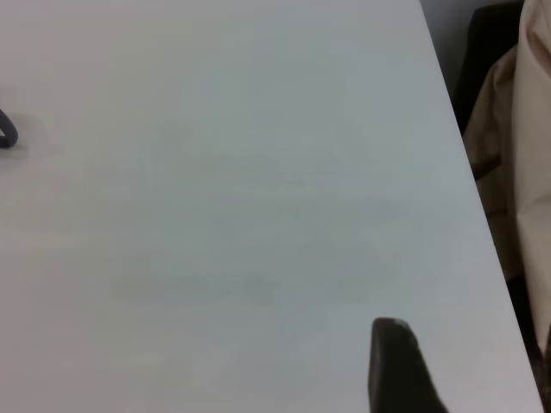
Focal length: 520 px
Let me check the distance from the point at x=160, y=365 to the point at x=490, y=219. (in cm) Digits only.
47.7
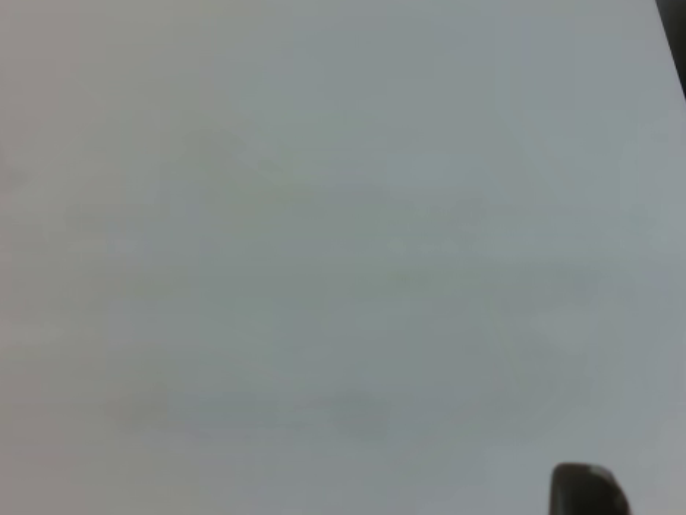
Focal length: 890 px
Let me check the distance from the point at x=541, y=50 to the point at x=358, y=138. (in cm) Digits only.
16.0
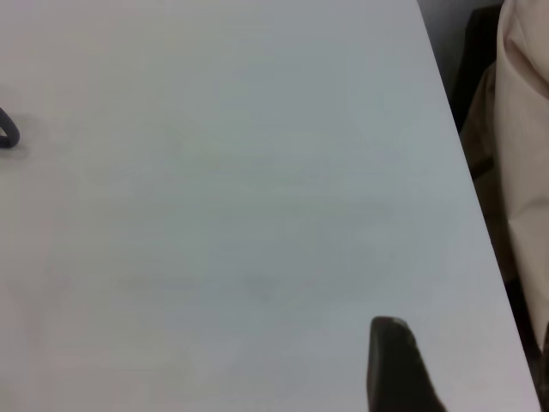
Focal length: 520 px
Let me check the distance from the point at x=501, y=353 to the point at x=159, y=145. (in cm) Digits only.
40.3
